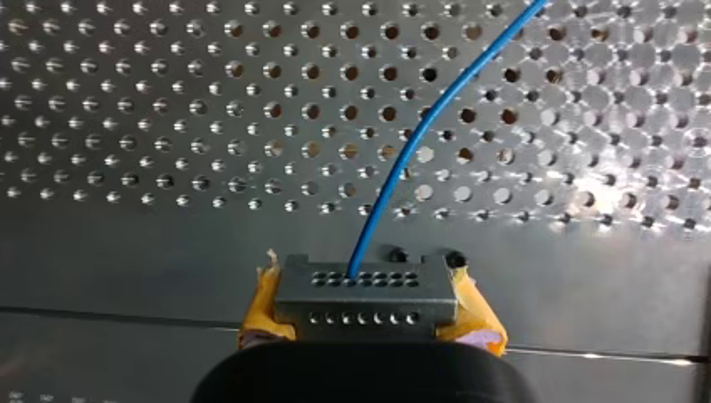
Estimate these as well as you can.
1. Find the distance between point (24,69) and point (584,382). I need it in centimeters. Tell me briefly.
The distance separating point (24,69) and point (584,382) is roughly 34.6 centimeters.
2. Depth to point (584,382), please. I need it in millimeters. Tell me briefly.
The range from the camera to point (584,382) is 267 millimeters.
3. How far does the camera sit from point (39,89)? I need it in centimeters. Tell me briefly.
From the lens, point (39,89) is about 27.7 centimeters away.
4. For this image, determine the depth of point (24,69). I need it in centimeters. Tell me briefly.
The range from the camera to point (24,69) is 27.7 centimeters.
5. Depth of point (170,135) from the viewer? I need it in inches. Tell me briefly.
The camera is separated from point (170,135) by 10.7 inches.
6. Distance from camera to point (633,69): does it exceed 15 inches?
No
